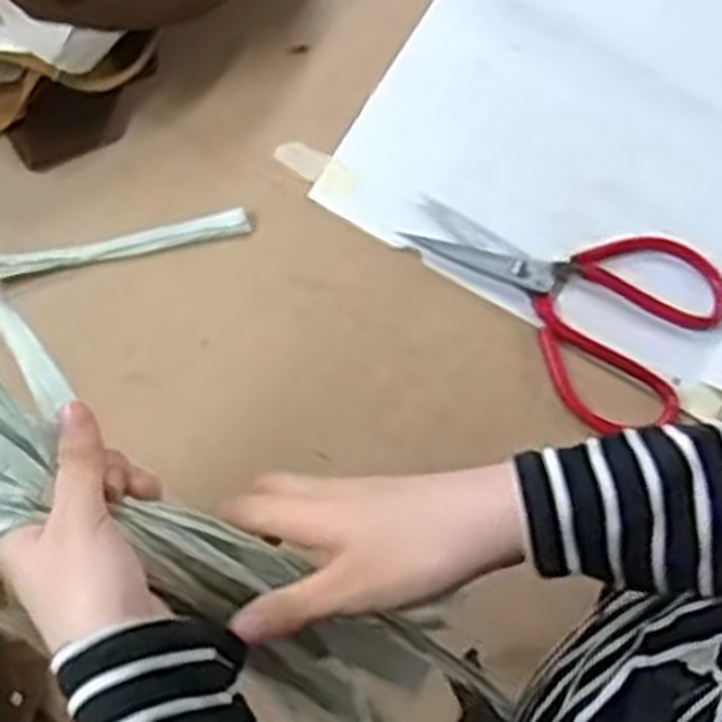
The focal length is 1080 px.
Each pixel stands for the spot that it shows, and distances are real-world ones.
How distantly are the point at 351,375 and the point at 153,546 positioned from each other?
0.284 m

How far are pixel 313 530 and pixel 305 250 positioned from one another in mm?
307

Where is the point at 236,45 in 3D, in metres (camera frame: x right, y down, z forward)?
(-0.090, -0.227, 0.761)

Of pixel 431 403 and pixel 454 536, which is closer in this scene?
pixel 454 536

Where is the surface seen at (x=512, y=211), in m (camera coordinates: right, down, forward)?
(0.101, -0.103, 0.756)

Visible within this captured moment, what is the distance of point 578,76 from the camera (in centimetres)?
78.4

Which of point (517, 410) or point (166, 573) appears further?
point (517, 410)

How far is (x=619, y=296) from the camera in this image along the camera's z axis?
2.439 ft

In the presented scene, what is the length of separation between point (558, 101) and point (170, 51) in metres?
0.277

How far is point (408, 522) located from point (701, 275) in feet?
1.241

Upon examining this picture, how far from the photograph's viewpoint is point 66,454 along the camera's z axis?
435 mm

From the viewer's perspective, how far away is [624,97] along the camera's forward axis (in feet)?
2.569

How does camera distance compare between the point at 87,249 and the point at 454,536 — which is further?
the point at 87,249

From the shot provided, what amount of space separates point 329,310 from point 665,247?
226 mm

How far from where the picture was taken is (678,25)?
0.799 m

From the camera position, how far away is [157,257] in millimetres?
716

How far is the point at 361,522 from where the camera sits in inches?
17.88

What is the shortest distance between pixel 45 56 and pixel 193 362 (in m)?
0.221

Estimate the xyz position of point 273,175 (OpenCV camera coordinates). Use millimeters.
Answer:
(-61, -130, 746)

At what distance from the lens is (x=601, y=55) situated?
2.579ft

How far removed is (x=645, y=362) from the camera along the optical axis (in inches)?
29.07
